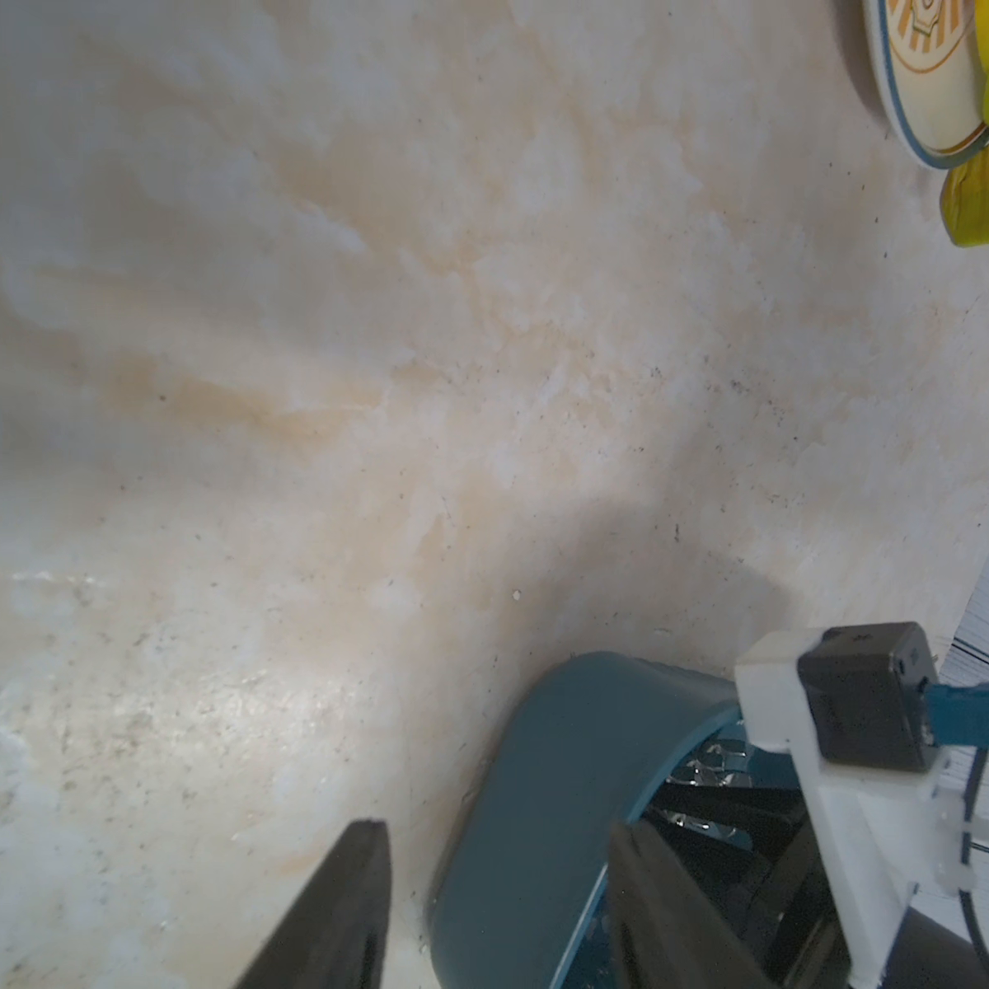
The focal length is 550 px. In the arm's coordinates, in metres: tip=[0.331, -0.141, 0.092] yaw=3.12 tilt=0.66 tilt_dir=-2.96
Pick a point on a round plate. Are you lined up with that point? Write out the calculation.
Round plate: pixel (922, 32)
Where the gripper would land if lowered straight down: (309, 629)
Error right in the image ≈ 0.275 m
Error up in the image ≈ 0.179 m
Image right, in the arm's axes = (cos(yaw), sin(yaw)) = (cos(3.12), sin(3.12)) = (-1.000, 0.022)
Image up, in the arm's axes = (-sin(yaw), cos(yaw)) = (-0.022, -1.000)
Move = error right × image right + error up × image up = 0.275 × (-1.000, 0.022) + 0.179 × (-0.022, -1.000) = (-0.279, -0.173) m
Target = tip + move = (0.331, -0.141) + (-0.279, -0.173) = (0.052, -0.314) m
Distance to move = √((-0.279)² + (-0.173)²) = 0.328 m
Lined up (within 0.02 m)? 0.328 ≥ 0.02, so no
